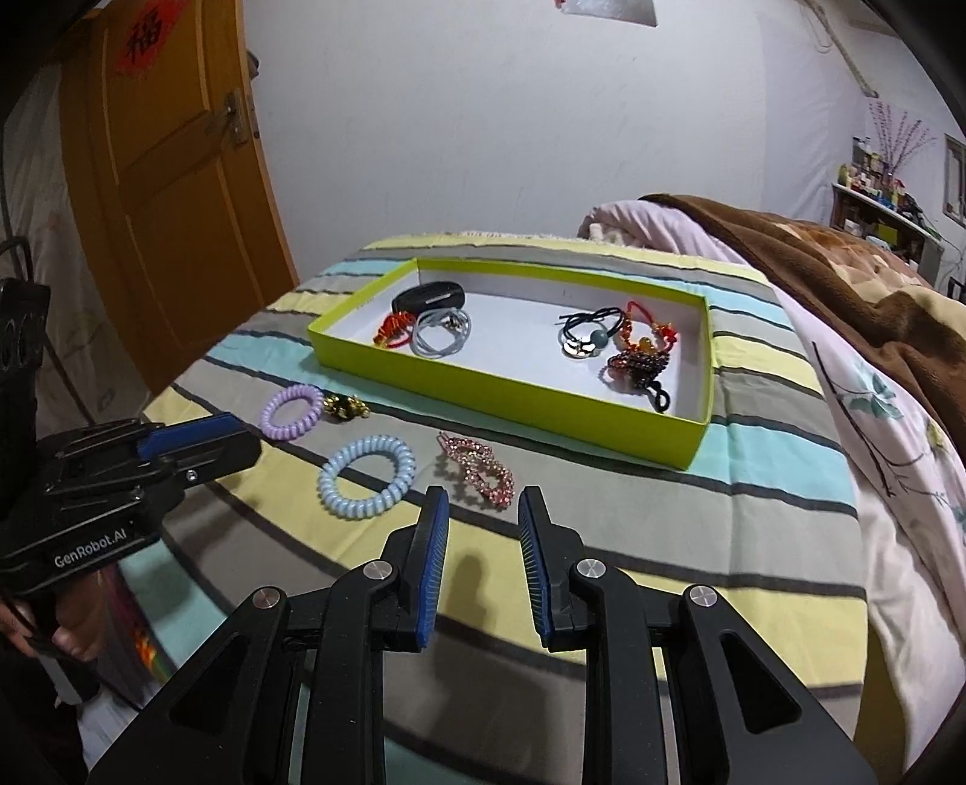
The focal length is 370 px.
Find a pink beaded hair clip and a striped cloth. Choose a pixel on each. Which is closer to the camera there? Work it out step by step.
Pink beaded hair clip: pixel (477, 462), depth ≈ 19.0 cm
Striped cloth: pixel (759, 522), depth ≈ 13.6 cm
Comparison: 13.6 < 19.0
Closer to the camera: striped cloth
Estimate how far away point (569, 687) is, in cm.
10.4
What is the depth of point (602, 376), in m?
0.228
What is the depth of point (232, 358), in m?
0.316
